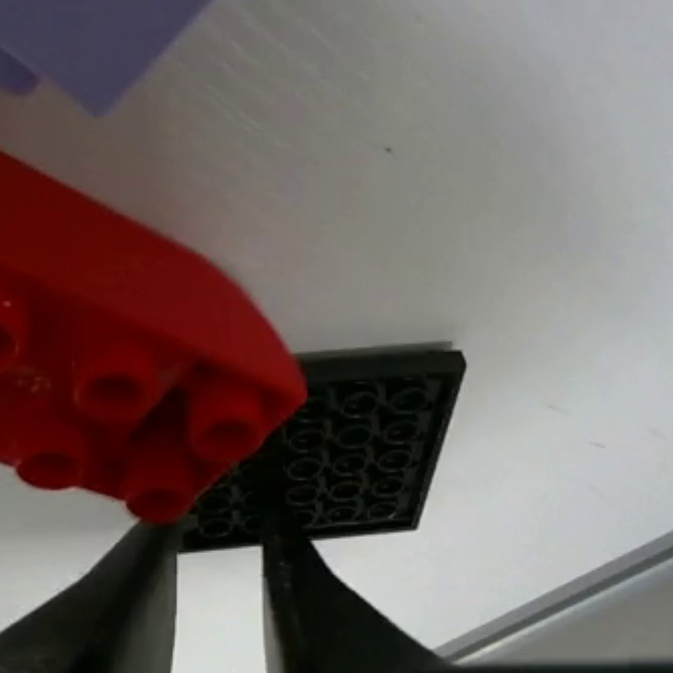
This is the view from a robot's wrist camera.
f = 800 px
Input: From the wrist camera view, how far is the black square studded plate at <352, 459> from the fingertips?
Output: 0.028 meters
